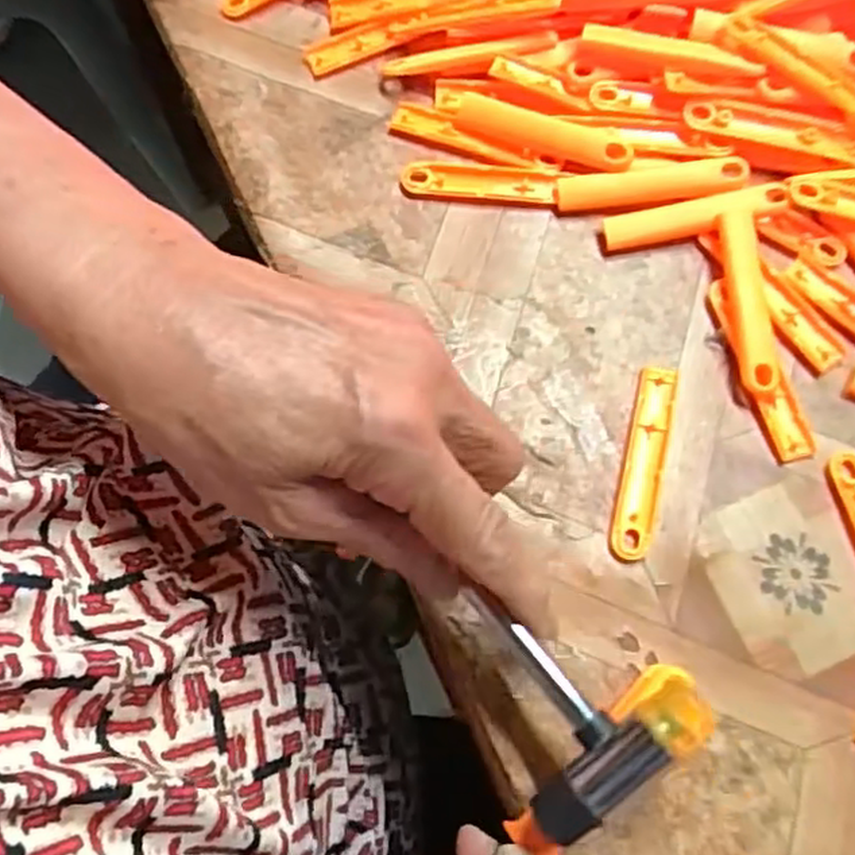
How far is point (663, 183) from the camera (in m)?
0.322
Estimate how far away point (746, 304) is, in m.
0.303
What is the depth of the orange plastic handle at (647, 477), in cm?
29.3
